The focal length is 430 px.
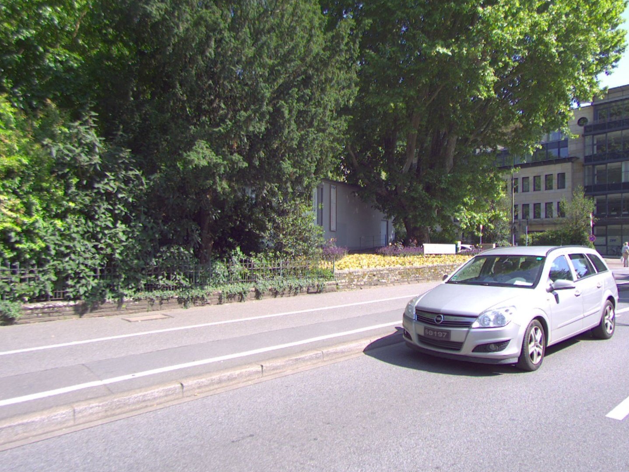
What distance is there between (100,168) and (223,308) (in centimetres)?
374

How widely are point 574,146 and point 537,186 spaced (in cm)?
596

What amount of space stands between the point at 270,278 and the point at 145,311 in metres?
3.36

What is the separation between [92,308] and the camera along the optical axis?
26.8 ft

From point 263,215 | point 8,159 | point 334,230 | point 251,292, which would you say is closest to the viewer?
point 8,159

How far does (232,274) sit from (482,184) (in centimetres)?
2544

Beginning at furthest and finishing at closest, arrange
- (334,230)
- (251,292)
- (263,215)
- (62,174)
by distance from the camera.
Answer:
(334,230) → (263,215) → (251,292) → (62,174)

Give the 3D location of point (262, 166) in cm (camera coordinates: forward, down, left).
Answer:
(1065, -164, 127)

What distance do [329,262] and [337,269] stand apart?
116cm

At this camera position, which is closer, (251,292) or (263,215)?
(251,292)

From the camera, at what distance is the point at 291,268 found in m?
12.8

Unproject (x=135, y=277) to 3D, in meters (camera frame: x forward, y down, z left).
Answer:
(8.88, 0.81, 3.66)

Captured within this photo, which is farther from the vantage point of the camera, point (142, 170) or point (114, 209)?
point (142, 170)

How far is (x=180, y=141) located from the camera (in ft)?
30.6

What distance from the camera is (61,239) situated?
8.02 metres

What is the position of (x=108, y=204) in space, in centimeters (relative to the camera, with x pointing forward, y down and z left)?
(851, -58, 402)

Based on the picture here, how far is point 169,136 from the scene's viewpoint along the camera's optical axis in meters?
9.15

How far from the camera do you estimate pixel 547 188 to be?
173ft

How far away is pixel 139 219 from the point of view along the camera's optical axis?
886 centimetres

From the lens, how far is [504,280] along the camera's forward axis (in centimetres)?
688

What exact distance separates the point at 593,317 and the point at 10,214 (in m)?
9.46

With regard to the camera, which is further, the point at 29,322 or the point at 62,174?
the point at 62,174

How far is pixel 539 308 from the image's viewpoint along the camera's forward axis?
527cm
